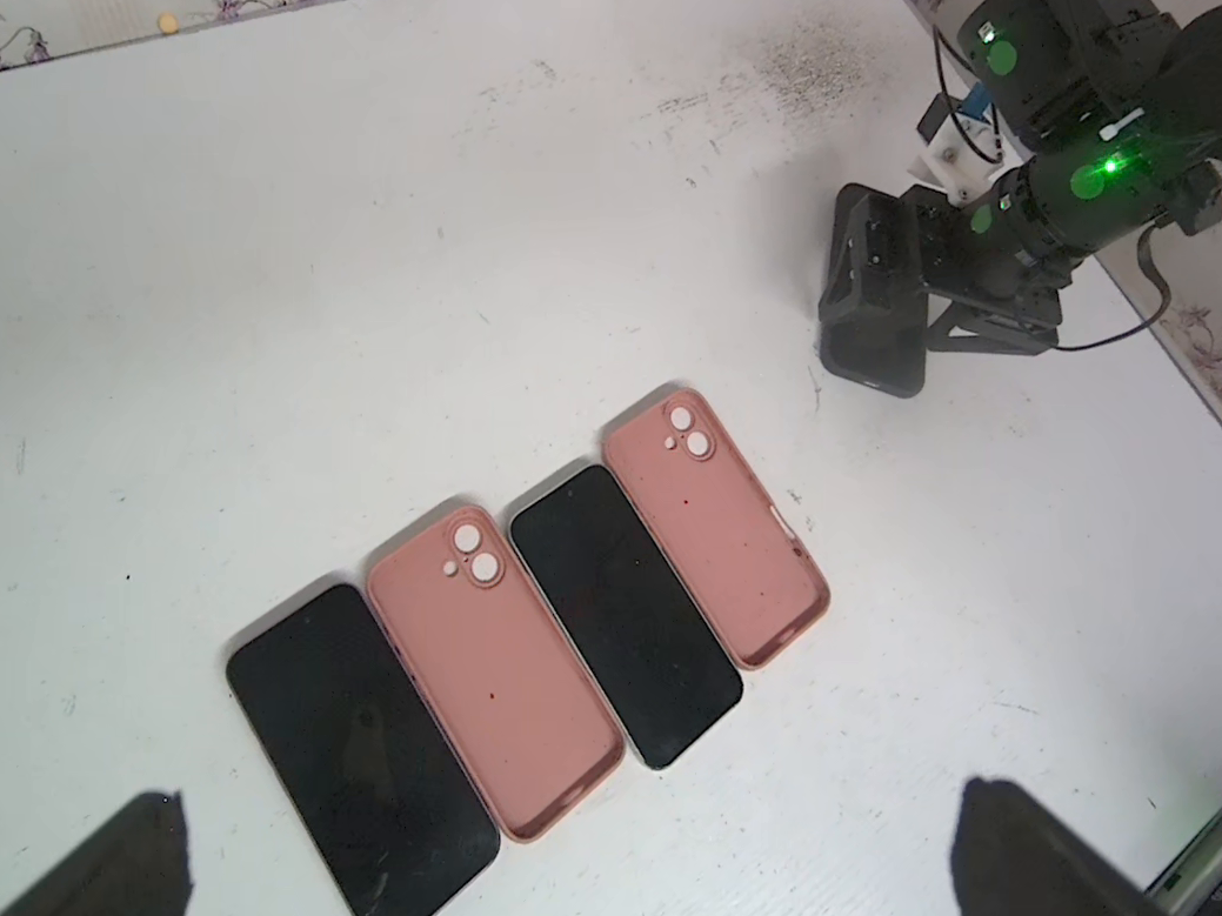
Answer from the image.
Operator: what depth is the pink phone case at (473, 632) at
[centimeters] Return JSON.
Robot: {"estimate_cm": 41.9}
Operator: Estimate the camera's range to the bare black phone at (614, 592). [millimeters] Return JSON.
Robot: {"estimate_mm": 440}
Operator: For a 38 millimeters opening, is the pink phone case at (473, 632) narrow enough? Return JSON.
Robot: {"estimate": false}
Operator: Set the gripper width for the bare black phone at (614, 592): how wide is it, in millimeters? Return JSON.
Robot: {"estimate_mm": 68}
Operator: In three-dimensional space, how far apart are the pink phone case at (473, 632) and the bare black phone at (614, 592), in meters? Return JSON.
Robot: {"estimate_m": 0.080}
